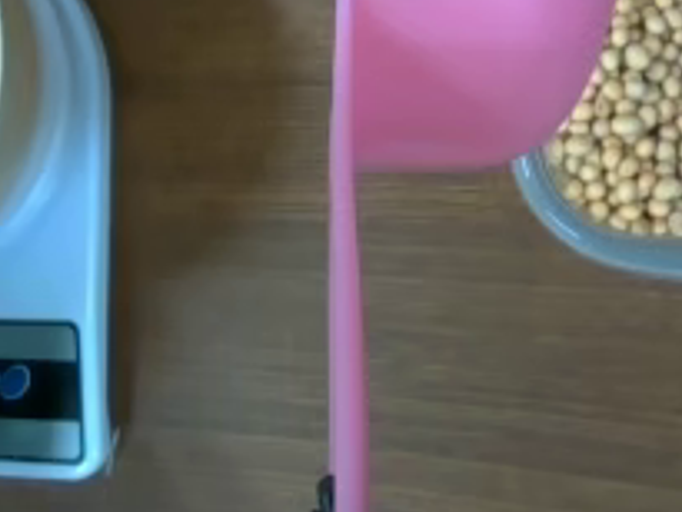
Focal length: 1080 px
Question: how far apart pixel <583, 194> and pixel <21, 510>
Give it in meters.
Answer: 0.261 meters

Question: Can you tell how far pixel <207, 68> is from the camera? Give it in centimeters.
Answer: That's 42.5 centimeters.

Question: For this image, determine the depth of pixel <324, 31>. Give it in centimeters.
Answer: Roughly 41.4 centimeters from the viewpoint.

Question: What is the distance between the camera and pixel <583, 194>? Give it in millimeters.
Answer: Around 325 millimeters.

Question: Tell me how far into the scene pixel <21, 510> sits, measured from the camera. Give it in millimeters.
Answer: The depth is 440 millimeters.

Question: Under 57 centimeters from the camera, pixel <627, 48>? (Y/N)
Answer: Y

